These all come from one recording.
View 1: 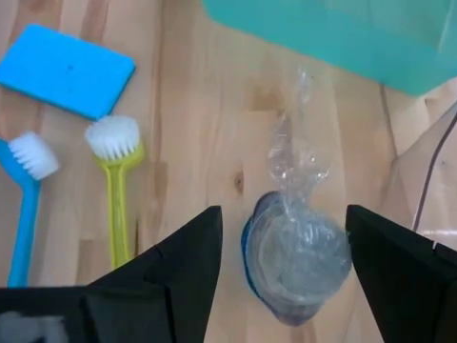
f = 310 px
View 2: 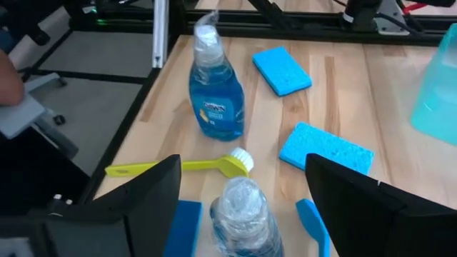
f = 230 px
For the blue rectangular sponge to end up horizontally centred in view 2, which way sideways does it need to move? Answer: left
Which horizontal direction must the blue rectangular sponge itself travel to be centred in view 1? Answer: right
